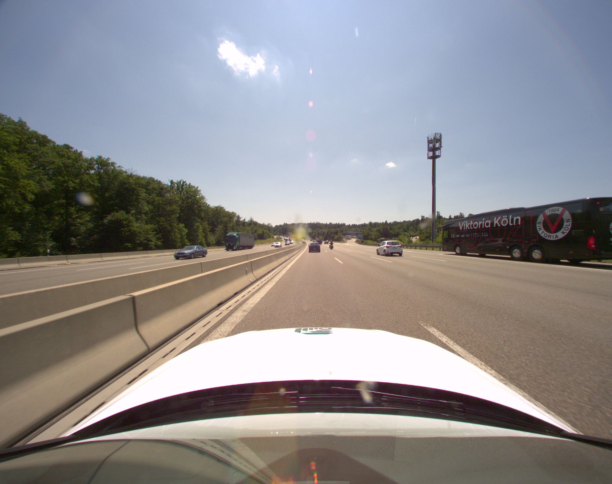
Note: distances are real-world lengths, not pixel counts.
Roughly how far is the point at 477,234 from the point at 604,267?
25.5 ft

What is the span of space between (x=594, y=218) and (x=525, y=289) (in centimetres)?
874

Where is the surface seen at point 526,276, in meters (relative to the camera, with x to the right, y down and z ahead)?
(8.76, 1.42, 9.29)

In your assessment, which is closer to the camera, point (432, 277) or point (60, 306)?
point (60, 306)

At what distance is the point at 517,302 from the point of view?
549cm

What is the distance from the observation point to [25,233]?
38.5 metres

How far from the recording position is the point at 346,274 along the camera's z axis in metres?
11.0

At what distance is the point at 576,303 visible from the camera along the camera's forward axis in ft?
17.3

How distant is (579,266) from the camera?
39.0ft

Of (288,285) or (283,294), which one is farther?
(288,285)

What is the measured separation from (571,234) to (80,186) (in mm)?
75130

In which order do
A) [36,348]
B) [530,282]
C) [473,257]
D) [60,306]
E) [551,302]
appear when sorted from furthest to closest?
[473,257] → [530,282] → [551,302] → [60,306] → [36,348]

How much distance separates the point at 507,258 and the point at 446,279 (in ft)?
43.0

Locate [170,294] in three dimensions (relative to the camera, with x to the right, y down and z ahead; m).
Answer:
(-2.44, 0.92, 3.99)

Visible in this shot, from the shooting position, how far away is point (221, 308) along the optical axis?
5.53m

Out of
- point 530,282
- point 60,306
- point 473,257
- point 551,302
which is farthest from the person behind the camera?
point 473,257

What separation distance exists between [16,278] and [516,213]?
3131 cm

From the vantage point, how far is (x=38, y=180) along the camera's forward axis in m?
35.8

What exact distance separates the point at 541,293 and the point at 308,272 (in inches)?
338

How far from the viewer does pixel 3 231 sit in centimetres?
2909

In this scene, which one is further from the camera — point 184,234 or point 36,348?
point 184,234

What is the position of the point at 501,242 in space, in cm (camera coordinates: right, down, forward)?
(1379, 13, 1655)

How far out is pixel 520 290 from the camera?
22.1ft
